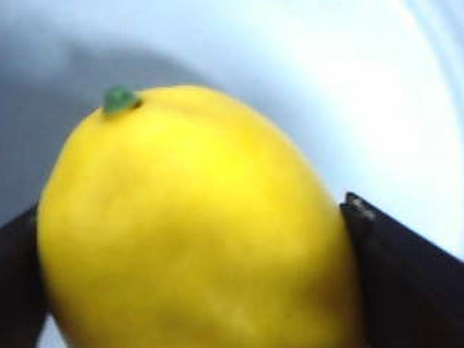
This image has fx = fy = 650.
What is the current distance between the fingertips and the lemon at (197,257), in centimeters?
3.0
